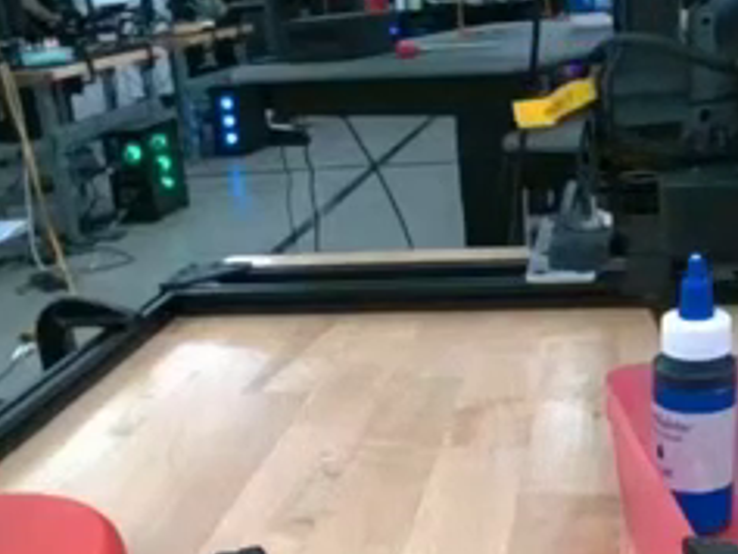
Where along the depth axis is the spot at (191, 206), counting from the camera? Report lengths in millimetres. 3946 millimetres.
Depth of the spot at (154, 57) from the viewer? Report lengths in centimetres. 374.0 centimetres.
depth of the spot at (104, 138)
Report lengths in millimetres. 3638 millimetres.
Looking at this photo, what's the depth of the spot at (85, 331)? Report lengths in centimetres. 77.7 centimetres.
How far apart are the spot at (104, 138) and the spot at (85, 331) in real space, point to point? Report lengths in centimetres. 299.5 centimetres.
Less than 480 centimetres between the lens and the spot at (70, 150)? Yes.
